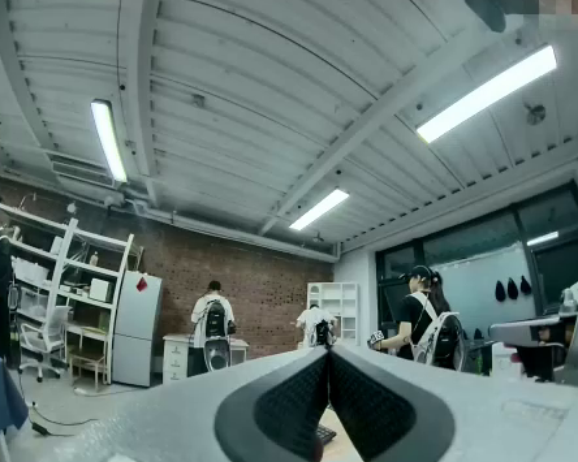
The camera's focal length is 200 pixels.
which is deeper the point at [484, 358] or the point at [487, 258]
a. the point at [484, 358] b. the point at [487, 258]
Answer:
b.
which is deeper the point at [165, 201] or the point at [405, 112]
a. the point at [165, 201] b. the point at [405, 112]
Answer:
a.
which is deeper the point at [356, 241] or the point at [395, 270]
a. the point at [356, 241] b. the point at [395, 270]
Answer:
a.
